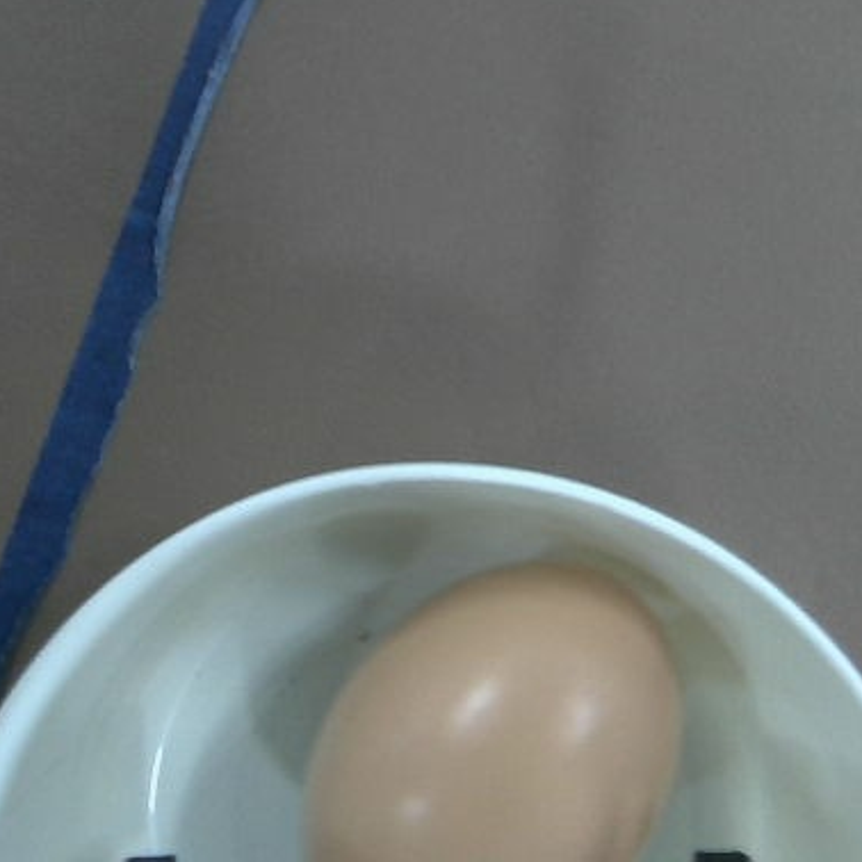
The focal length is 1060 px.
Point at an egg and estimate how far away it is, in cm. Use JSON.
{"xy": [493, 712], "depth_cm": 13.9}
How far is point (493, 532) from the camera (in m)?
0.156
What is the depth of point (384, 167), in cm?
17.6
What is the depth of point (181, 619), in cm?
15.7
